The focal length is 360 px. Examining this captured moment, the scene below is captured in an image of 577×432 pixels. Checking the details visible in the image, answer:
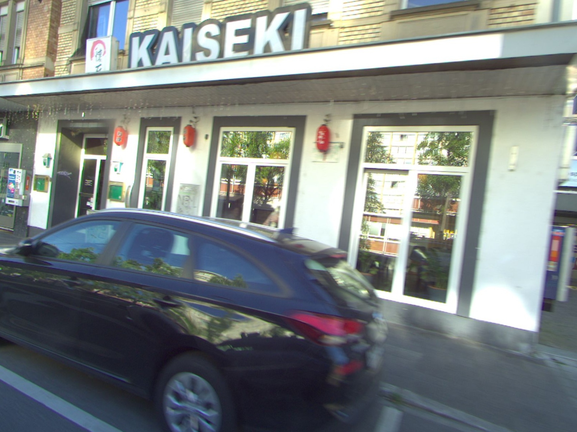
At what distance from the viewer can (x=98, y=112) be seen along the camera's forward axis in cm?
916

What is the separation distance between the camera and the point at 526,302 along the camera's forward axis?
5.26m

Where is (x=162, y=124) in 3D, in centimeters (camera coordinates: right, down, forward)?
(-294, -206, 820)

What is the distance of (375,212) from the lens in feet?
38.0

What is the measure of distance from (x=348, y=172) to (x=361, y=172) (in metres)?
0.23

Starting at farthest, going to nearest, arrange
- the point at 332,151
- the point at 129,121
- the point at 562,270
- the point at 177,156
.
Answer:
the point at 129,121 → the point at 177,156 → the point at 332,151 → the point at 562,270

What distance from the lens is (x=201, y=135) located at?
778cm

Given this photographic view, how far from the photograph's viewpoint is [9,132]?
10748 mm

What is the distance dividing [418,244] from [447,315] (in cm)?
535

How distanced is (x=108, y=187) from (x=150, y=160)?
52.7 inches

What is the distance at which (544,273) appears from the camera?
5171mm

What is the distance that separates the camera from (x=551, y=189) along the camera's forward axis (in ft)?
17.1

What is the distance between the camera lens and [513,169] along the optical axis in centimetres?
536

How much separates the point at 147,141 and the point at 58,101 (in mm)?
2678

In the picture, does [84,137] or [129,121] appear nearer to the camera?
[129,121]

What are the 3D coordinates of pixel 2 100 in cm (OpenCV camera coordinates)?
(-779, -303, 939)

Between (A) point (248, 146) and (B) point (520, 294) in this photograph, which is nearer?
(B) point (520, 294)

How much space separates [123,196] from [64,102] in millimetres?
2757

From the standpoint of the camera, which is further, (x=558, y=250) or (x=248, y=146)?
(x=248, y=146)

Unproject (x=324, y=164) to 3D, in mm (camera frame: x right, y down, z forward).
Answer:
(650, -906, 6596)

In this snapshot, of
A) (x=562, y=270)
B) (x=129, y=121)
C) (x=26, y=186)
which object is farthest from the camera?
(x=26, y=186)

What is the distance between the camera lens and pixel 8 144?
35.1ft

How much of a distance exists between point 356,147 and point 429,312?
2894 mm
